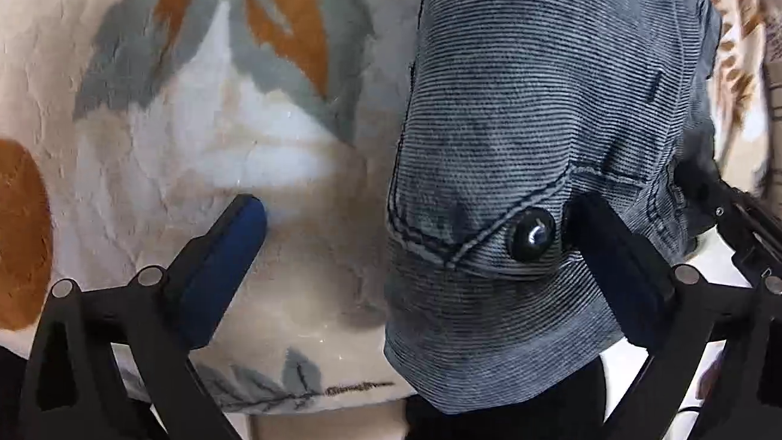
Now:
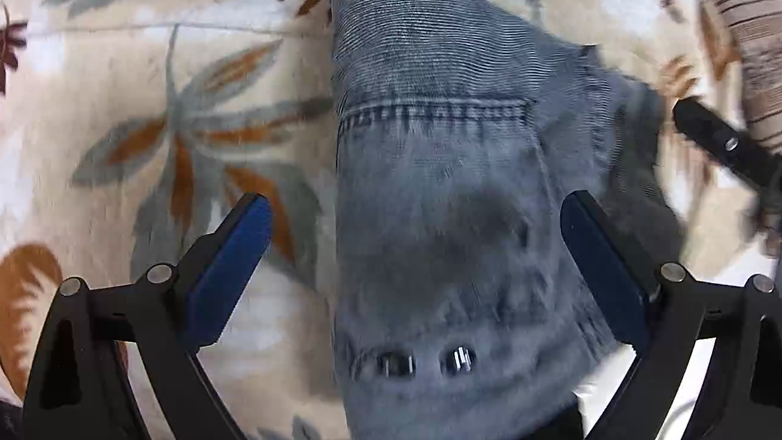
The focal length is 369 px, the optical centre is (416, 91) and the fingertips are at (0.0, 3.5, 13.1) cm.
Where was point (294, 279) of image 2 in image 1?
[322, 127]
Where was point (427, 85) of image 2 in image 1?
out of view
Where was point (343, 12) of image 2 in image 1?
out of view
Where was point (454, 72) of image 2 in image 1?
out of view
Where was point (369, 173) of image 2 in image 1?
out of view
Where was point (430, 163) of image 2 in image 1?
out of view
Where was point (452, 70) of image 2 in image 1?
out of view
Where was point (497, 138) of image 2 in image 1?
out of view
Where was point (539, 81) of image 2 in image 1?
out of view
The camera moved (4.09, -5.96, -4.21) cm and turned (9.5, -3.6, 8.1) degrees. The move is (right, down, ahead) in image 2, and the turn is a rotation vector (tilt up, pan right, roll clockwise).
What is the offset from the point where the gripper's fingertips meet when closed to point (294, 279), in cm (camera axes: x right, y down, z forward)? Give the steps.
Match in image 1: (322, 127)
Lens distortion: too large to triangulate
Depth: about 16.1 cm
Right of the camera: about -6.1 cm
Down from the camera: about 9.5 cm
From the fingertips = (right, down, depth) - fingertips = (-6.1, 9.5, 16.1) - (0.0, 3.5, 13.1) = (-6.1, 6.0, 3.0) cm
Between the fingers? no
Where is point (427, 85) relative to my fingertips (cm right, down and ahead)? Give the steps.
Match in image 1: out of view, so can't triangulate
Depth: about 14.8 cm
Right of the camera = (x - centre x) * depth / focal length = (427 - 416) * 14.8 / 369 = 0.4 cm
Down from the camera = (y - centre y) * depth / focal length = (85 - 91) * 14.8 / 369 = -0.2 cm
From the fingertips = (right, down, depth) - fingertips = (0.4, -0.2, 14.8) - (0.0, 3.5, 13.1) = (0.4, -3.7, 1.7) cm
Between the fingers? no
